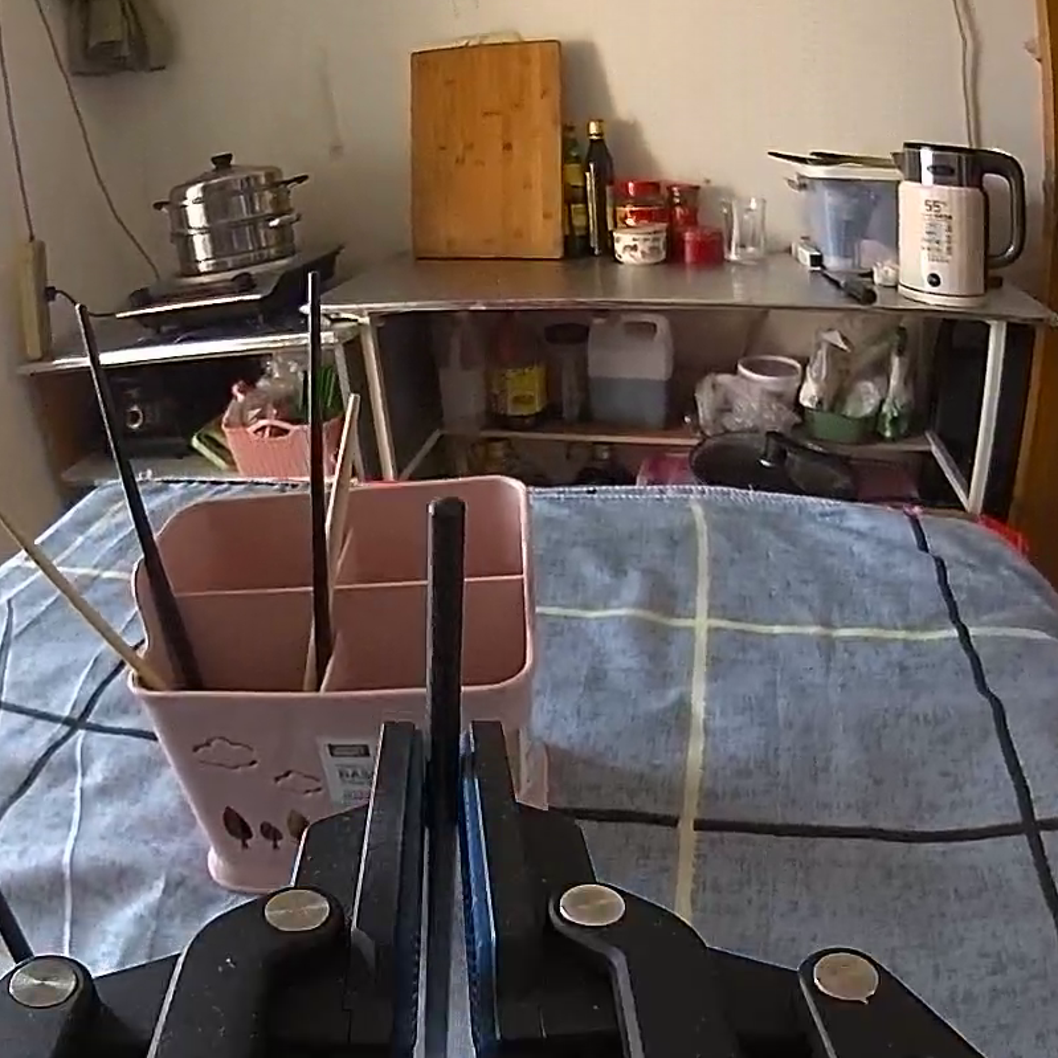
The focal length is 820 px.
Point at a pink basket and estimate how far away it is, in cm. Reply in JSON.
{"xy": [264, 756], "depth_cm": 28.1}
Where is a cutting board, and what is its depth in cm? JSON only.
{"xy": [485, 105], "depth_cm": 138.8}
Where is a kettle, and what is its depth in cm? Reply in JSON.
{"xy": [948, 261], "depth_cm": 93.1}
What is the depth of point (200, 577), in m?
0.33
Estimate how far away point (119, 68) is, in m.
1.49
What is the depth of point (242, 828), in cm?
30.6
